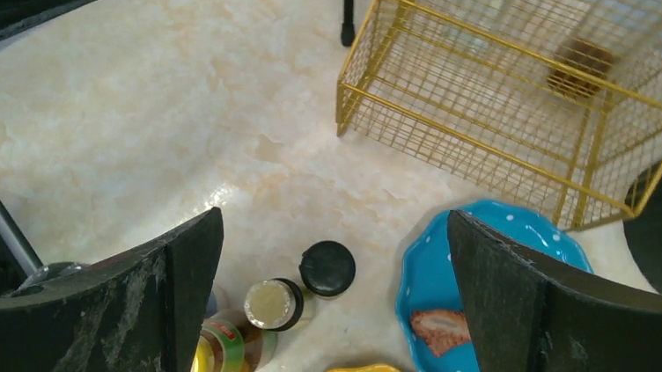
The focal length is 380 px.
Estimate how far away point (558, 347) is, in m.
0.073
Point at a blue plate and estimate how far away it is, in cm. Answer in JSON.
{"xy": [434, 270], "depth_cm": 37.3}
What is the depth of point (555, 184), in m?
0.423
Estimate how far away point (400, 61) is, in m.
0.465
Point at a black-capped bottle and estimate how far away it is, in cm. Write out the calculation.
Position in the image: (327, 266)
Endpoints: (304, 284), (351, 253)
Apparent span = √((351 − 304)² + (284 − 253)²) = 56 px
Real span ≈ 4.1 cm
Depth = focal length × real span ÷ apparent span = 380 × 4.1 ÷ 56 = 27.8 cm
